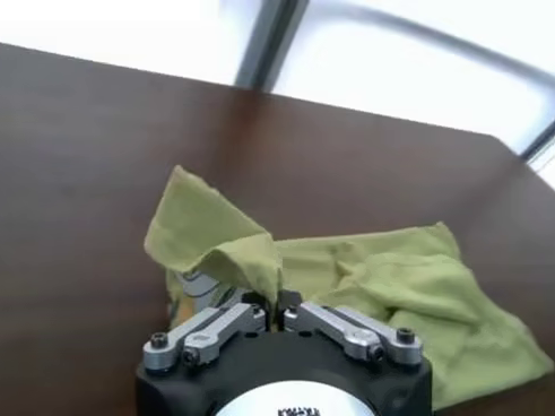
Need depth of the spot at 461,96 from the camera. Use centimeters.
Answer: Estimated at 116.5cm.
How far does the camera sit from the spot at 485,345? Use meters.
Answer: Approximately 0.414m.
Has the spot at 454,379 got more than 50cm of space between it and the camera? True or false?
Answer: false
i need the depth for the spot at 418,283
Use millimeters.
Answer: Roughly 413mm.
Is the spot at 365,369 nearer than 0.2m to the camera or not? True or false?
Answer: true
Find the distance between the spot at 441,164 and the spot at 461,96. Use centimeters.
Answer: The distance is about 55.0cm.
